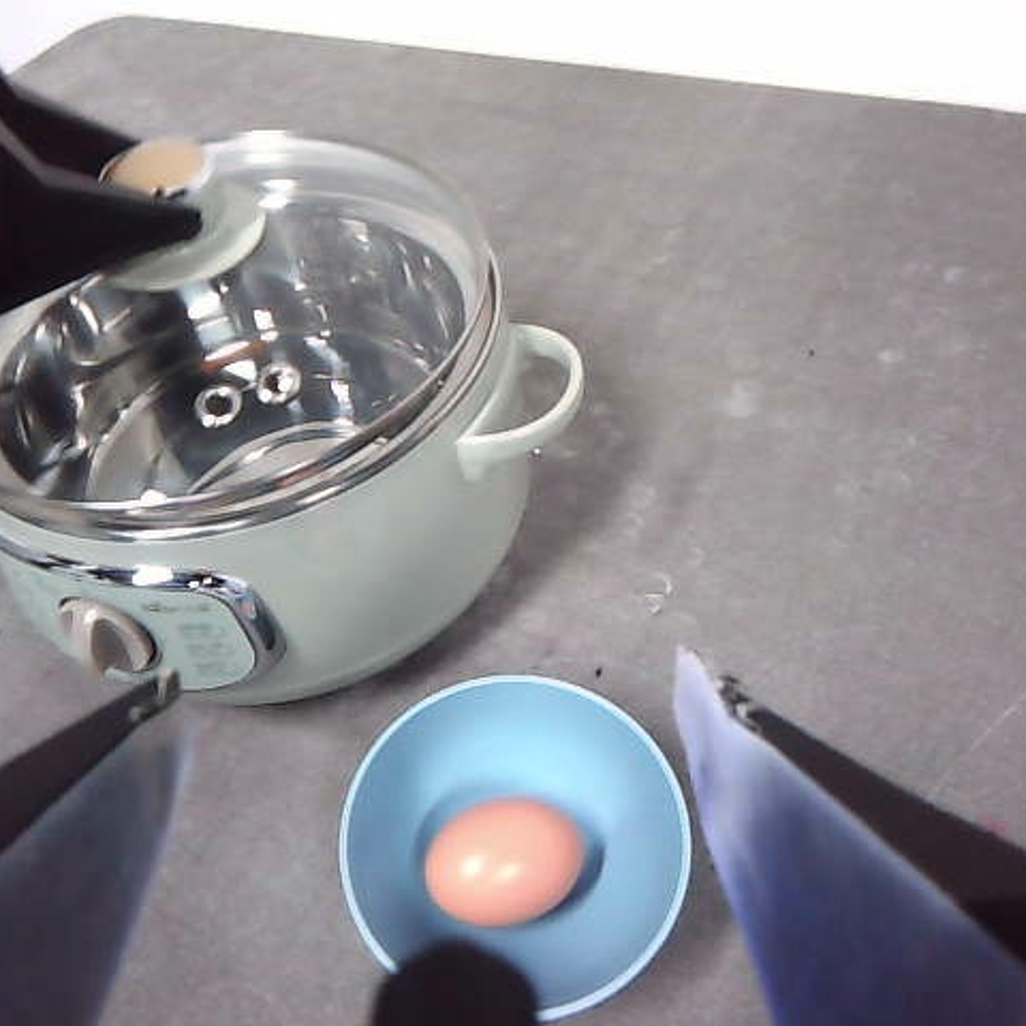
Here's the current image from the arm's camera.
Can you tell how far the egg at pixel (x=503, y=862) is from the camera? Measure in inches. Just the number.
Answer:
13.4
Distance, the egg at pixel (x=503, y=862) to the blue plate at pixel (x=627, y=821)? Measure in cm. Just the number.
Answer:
5.3
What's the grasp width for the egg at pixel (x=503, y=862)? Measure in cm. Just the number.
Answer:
5.8
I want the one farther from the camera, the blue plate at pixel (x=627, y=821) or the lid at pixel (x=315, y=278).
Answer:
lid
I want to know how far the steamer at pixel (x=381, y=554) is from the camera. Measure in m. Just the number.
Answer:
0.364
